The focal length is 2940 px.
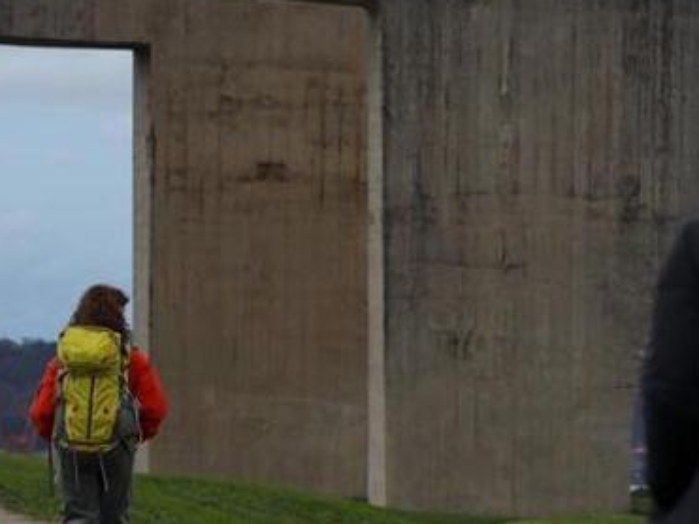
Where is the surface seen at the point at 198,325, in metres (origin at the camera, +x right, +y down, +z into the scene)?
(-1.69, 0.71, 33.35)

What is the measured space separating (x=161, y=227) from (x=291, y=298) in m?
1.67

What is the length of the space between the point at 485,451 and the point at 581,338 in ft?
4.72

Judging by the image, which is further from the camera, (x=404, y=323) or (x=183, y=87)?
(x=183, y=87)

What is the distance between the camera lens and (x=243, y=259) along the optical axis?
3342 cm

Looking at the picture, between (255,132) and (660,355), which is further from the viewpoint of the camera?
(255,132)

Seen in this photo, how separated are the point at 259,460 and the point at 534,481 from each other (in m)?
5.72

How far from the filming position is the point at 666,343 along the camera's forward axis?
584cm

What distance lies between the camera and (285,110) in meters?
33.5

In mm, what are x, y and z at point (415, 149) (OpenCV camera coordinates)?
(627, -1068, 28021)

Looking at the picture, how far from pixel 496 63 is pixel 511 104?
43 centimetres

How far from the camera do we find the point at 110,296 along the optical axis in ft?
48.7

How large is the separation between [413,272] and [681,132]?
3.09 m

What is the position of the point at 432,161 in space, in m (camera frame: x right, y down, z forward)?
(0.79, -0.96, 28.04)

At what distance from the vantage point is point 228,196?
33.4 metres

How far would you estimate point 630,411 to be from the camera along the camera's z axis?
95.1ft

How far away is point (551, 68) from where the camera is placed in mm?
28323

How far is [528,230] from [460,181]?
0.82m

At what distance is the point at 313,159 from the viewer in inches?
1320

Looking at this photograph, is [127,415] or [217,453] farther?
[217,453]

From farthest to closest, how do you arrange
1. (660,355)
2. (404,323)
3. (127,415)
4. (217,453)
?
(217,453) > (404,323) > (127,415) > (660,355)

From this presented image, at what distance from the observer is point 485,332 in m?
28.2

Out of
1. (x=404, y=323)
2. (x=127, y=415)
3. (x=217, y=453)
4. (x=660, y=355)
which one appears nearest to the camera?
(x=660, y=355)
